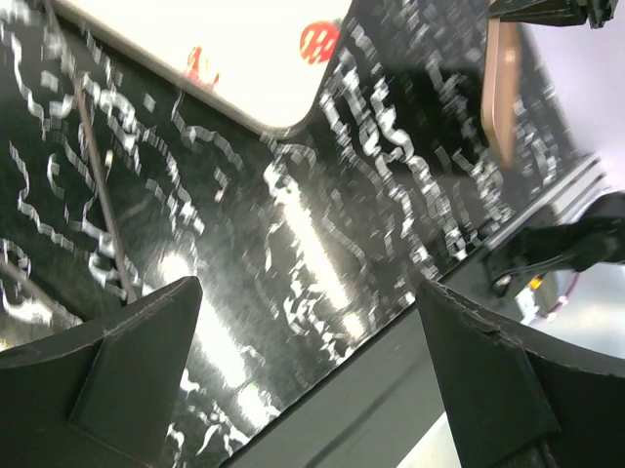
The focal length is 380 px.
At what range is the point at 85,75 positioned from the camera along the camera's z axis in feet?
0.961

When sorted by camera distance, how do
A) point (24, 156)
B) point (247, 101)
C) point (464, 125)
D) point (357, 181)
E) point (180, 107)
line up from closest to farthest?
point (24, 156) → point (180, 107) → point (247, 101) → point (357, 181) → point (464, 125)

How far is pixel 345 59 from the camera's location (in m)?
0.427

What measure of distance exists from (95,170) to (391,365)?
1.082 ft

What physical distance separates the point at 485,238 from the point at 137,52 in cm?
45.3

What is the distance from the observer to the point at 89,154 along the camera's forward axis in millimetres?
288

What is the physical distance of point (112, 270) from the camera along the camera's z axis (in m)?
0.286

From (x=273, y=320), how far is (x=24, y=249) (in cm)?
19.6

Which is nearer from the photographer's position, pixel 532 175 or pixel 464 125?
pixel 464 125

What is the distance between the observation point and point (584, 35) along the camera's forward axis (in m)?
0.619

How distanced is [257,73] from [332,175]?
0.123 meters

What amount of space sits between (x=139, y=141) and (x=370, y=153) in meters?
0.239

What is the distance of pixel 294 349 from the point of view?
13.82 inches

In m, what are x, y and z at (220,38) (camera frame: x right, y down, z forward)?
(-0.087, -0.184, 0.350)

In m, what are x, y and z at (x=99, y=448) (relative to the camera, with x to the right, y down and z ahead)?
(-0.046, 0.045, 0.081)

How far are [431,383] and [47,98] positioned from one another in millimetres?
447

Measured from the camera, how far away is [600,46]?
0.615 m

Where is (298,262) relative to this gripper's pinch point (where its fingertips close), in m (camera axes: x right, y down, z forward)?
(-0.013, 0.005, 0.216)

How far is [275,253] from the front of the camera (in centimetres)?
35.4

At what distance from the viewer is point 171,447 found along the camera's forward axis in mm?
289

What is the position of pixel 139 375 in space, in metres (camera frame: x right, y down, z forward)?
(-0.045, 0.036, 0.098)

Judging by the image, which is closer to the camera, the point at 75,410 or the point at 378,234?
the point at 75,410

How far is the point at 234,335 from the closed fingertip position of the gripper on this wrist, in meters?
0.199

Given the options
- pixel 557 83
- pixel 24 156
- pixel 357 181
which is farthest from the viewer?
pixel 557 83

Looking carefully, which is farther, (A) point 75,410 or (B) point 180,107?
(B) point 180,107

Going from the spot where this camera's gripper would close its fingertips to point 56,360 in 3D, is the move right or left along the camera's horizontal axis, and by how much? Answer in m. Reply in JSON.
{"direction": "left", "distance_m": 0.043}

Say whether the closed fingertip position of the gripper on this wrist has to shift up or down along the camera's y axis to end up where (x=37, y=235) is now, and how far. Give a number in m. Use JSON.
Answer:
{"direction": "up", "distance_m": 0.021}
